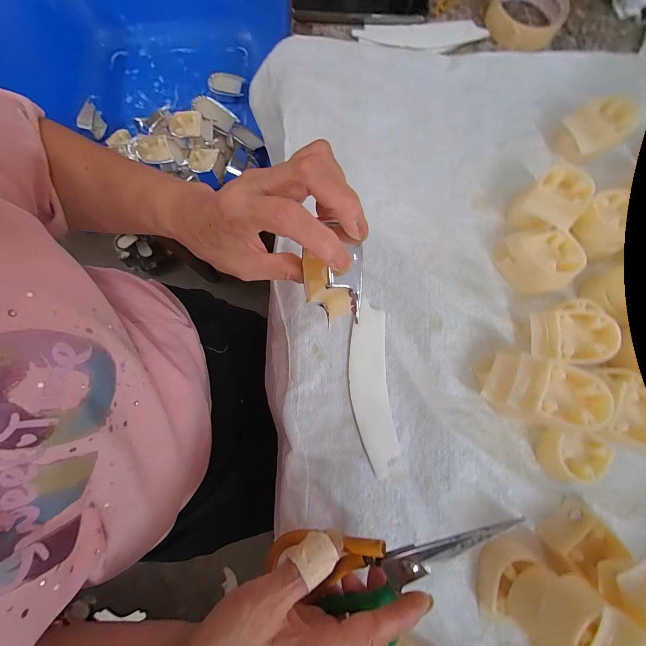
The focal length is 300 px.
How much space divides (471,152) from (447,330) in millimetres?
207

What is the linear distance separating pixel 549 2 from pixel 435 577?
0.64 metres

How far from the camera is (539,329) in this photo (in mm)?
276

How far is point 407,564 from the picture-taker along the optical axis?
0.607 ft

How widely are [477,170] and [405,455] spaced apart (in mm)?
308

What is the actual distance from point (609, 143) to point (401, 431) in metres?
0.36

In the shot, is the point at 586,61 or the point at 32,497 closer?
the point at 32,497

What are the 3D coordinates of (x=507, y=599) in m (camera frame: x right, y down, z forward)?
(0.143, 0.215, 0.234)

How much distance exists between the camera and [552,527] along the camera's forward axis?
25.6 cm

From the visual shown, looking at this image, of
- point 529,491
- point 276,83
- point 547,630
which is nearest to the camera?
point 547,630

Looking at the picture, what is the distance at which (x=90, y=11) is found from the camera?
1.934 feet

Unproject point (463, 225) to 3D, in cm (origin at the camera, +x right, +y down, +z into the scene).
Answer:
(14.7, -10.2, 31.5)

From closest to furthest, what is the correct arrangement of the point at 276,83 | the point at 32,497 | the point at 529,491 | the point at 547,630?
the point at 32,497
the point at 547,630
the point at 529,491
the point at 276,83

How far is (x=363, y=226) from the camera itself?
0.17 meters

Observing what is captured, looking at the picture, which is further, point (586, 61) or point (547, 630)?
point (586, 61)

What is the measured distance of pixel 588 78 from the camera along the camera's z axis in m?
0.34

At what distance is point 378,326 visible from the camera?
0.939ft

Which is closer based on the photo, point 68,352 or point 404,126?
point 68,352

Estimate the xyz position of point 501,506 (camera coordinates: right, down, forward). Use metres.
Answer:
(0.153, 0.158, 0.259)

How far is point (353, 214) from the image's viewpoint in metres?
0.16

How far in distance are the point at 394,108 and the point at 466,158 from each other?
9.7 centimetres

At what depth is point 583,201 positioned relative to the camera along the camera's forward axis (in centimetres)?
27.6

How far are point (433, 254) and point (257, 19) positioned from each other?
2.241ft
